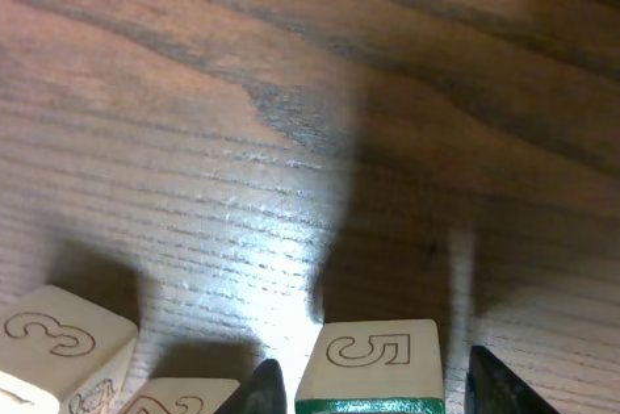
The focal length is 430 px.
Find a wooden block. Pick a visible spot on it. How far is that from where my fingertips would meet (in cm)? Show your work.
Where the fingertips would meet: pixel (362, 391), depth ≈ 9.5 cm
Wooden block: pixel (369, 400), depth ≈ 8.3 cm
Ahead = object depth - fingertip depth = 8.3 - 9.5 = -1.2 cm
Right of the fingertips ≈ 0.1 cm
Down from the fingertips ≈ -0.2 cm
Total distance = √(ahead² + right² + down²) = √((-1.2)² + 0.1² + (-0.2)²) = 1.2 cm
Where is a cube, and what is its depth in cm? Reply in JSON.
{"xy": [174, 405], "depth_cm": 11.0}
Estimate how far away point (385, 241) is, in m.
0.104
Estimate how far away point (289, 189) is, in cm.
10.2
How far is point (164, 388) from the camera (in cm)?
11.7
